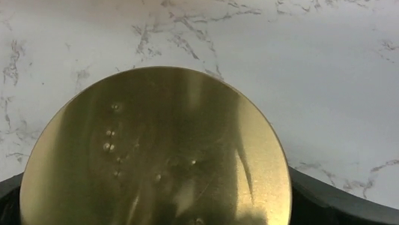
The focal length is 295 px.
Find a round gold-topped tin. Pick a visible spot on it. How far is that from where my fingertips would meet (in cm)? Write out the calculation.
Where the fingertips would meet: at (160, 157), depth ≈ 14.9 cm
Round gold-topped tin: at (155, 187), depth ≈ 8.4 cm
Forward = object depth - fingertip depth = 8.4 - 14.9 = -6.5 cm
Right of the fingertips ≈ -0.1 cm
Down from the fingertips ≈ 0.0 cm
Straight-line distance = √(forward² + right² + down²) = √((-6.5)² + (-0.1)² + 0.0²) = 6.5 cm
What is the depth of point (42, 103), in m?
0.188
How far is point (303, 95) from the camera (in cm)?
16.5
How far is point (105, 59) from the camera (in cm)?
19.5
